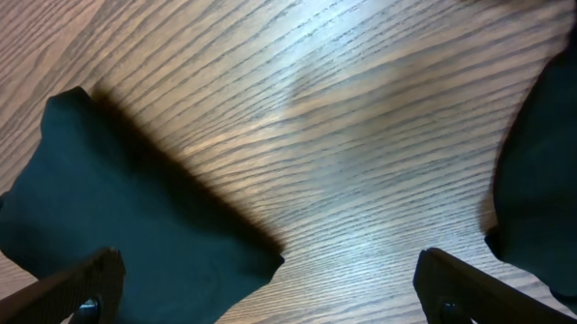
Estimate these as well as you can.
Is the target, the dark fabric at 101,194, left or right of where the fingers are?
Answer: left
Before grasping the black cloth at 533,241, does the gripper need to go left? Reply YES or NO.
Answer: NO
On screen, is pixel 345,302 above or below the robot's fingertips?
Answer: below
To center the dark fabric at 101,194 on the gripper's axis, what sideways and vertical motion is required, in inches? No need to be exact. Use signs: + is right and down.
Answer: (-5, 2)
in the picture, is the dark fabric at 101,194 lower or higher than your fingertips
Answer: higher
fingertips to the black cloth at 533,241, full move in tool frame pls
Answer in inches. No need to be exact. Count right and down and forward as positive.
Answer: (6, 2, 3)
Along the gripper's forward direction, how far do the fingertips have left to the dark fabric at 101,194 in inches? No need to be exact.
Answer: 5
